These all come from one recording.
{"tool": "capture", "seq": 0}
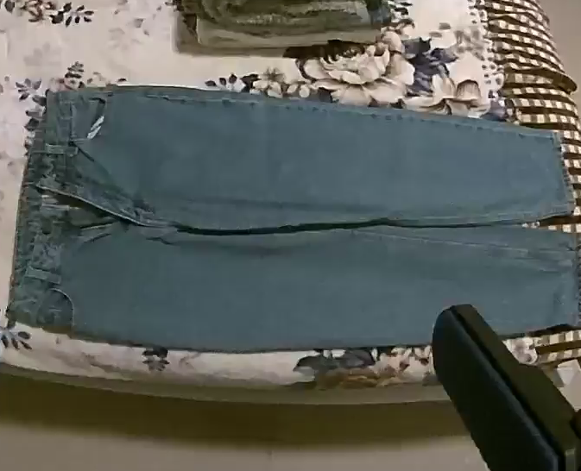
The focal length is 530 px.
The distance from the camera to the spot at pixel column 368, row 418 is 1129 millimetres.
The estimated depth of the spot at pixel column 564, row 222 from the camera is 803 millimetres.
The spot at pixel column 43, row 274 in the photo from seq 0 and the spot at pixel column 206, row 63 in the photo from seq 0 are 429 millimetres apart.
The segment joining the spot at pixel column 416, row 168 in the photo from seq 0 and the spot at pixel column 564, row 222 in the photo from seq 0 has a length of 279 millimetres.
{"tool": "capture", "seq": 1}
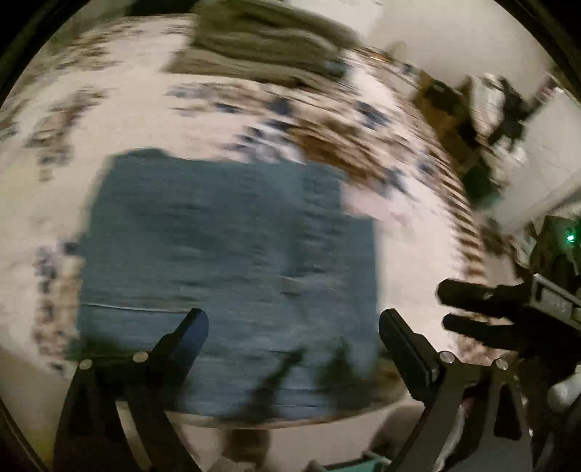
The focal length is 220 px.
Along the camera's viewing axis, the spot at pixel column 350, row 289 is 223 millimetres out.
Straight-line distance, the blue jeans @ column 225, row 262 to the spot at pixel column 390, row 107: 576 millimetres.
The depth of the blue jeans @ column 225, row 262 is 189 millimetres.
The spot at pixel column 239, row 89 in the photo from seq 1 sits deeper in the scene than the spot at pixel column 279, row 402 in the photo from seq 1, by 124 millimetres.
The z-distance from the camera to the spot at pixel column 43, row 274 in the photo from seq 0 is 703 millimetres.
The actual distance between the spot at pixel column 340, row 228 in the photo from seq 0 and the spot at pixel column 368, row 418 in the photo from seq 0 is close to 571 millimetres.
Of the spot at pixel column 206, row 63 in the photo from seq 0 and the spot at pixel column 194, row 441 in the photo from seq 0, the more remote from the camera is the spot at pixel column 194, row 441 in the photo from seq 0.
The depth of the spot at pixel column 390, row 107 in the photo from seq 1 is 472 millimetres.
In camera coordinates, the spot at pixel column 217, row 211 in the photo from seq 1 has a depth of 198 millimetres.
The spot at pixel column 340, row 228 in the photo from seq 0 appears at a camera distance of 757 millimetres.
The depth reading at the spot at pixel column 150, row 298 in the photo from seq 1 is 158 millimetres.
